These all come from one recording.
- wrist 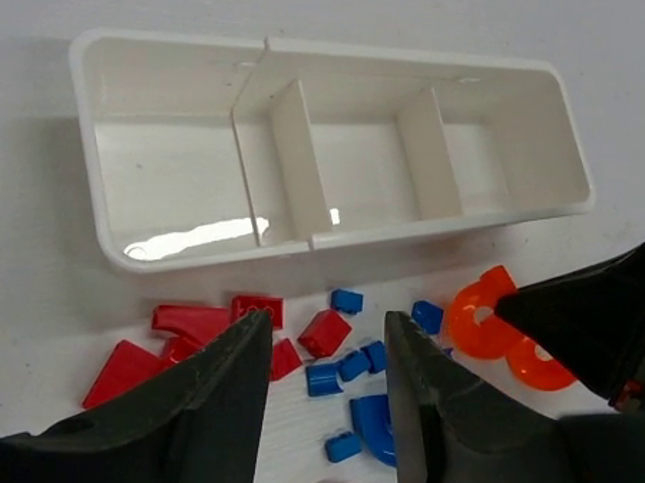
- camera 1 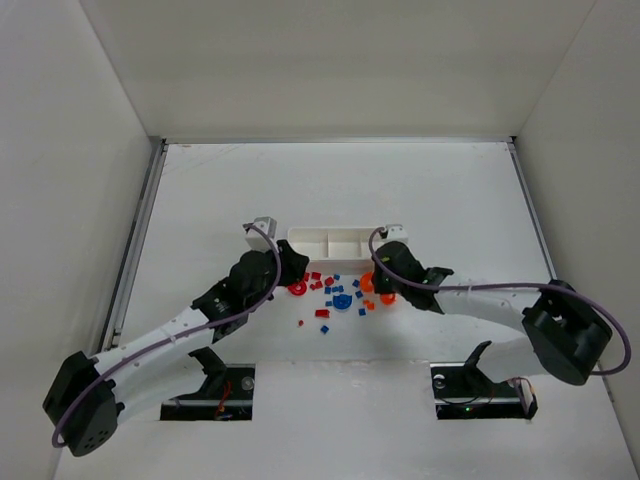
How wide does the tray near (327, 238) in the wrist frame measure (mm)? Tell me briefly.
About 100 mm.
